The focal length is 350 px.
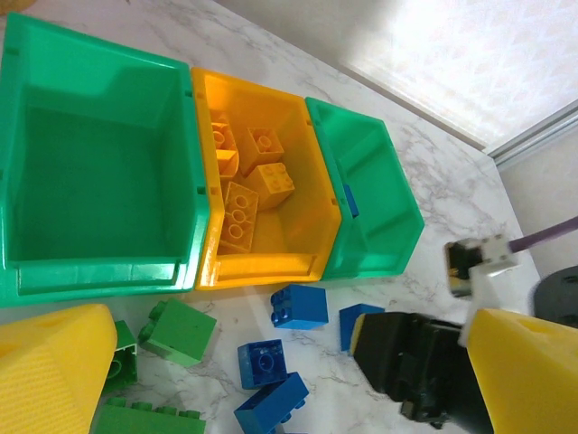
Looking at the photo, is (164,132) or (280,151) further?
(280,151)

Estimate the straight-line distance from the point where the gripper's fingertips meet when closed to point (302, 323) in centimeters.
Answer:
21.8

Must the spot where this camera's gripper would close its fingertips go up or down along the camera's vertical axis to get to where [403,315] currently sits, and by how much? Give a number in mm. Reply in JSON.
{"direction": "down", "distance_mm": 41}

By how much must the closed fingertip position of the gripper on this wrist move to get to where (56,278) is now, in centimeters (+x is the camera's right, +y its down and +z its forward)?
(-13.8, 0.8, 11.3)

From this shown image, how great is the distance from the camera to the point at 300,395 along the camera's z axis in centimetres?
26.6

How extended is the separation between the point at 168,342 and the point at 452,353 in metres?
0.18

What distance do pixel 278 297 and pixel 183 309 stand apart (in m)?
0.09

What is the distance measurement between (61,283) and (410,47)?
0.61 metres

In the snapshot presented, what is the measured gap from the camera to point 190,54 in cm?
41.7

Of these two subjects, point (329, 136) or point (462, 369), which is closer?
point (462, 369)

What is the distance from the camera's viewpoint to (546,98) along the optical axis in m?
0.70

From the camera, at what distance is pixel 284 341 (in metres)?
0.32

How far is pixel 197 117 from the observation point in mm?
273

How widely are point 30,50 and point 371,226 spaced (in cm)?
35.5

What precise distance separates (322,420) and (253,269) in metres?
0.15

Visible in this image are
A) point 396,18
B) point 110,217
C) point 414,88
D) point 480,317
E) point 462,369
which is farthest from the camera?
point 414,88

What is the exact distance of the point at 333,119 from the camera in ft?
1.28

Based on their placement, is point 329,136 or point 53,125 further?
point 329,136

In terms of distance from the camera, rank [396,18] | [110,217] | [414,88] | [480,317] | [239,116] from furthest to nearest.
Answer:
[414,88] > [396,18] > [239,116] > [110,217] > [480,317]

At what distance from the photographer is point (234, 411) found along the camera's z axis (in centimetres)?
26.5

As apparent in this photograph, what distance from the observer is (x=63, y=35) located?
0.779ft

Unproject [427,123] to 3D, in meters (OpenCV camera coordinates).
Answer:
(0.277, -0.182, 0.698)

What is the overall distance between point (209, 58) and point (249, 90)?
0.484 ft

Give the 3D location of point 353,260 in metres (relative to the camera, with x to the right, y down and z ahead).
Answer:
(0.064, 0.044, 0.343)

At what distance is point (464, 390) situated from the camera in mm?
213

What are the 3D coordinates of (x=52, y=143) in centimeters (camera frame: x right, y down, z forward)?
(-18.8, -5.8, 28.0)

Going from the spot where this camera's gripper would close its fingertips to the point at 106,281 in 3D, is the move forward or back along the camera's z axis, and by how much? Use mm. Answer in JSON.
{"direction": "forward", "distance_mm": 130}
